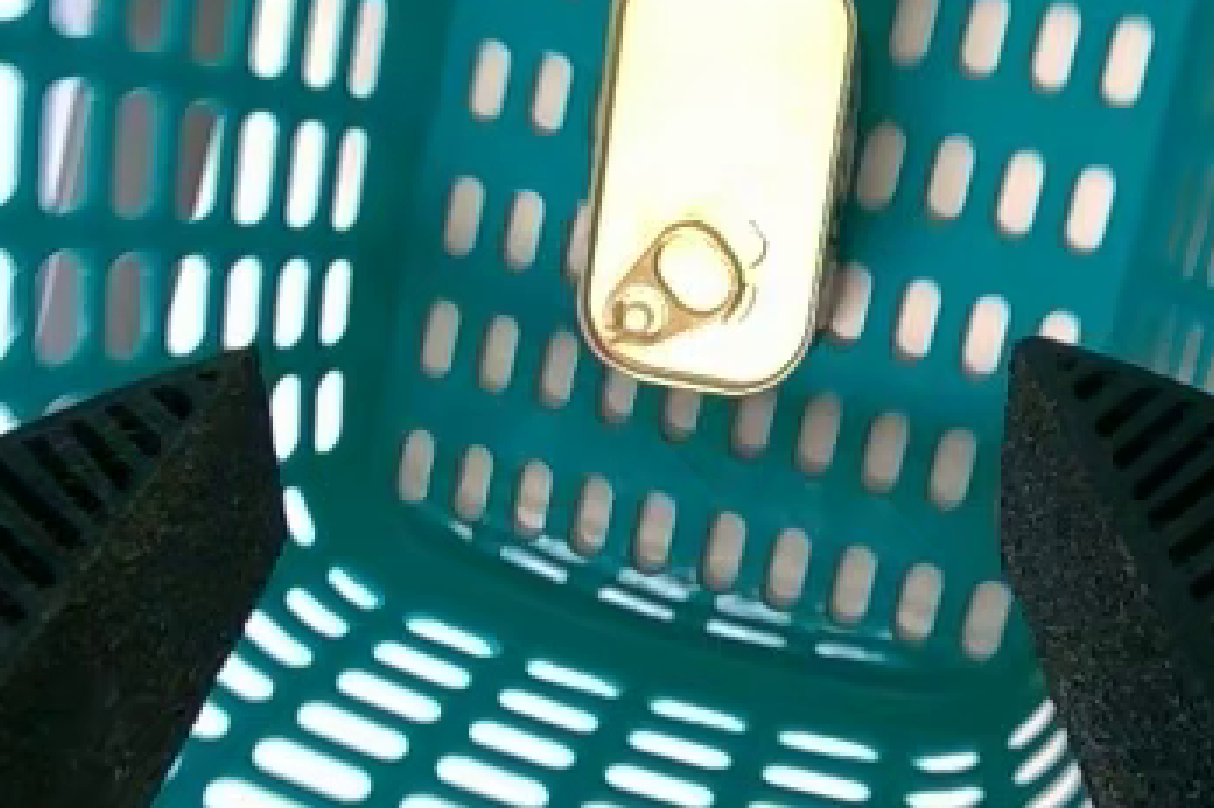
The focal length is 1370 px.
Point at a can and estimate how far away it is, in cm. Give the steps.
Location: (732, 127)
Endpoints: (595, 150), (845, 183)
Size in pixels = sqrt((845 - 595)^2 + (183 - 150)^2) = 252 px
Real size ≈ 5.9 cm
Depth = focal length * real size / size in pixels = 1370 * 5.9 / 252 = 32.1 cm
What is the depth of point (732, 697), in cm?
35.9
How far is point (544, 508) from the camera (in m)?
0.388
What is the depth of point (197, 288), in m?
0.313
